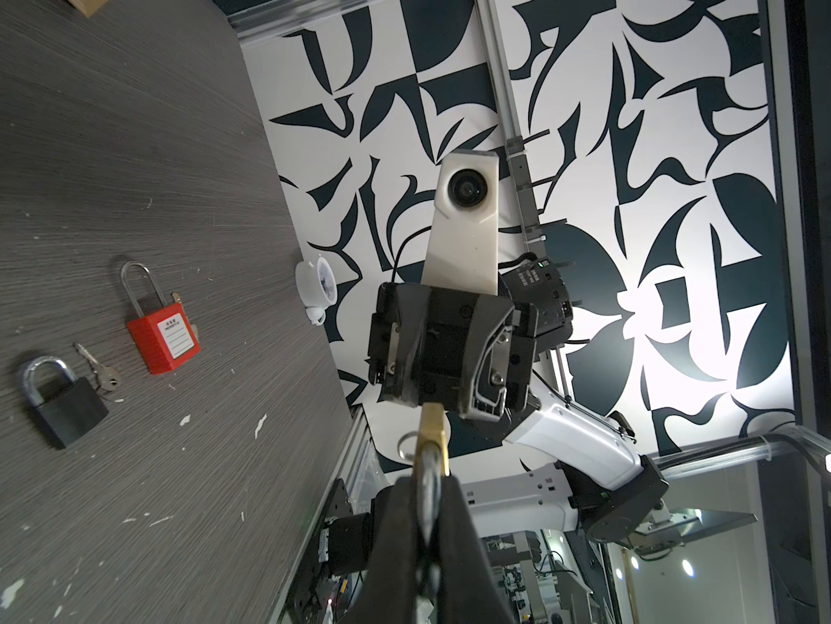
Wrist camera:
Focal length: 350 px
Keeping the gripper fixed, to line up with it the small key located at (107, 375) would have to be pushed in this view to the right.
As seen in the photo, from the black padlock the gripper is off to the right.
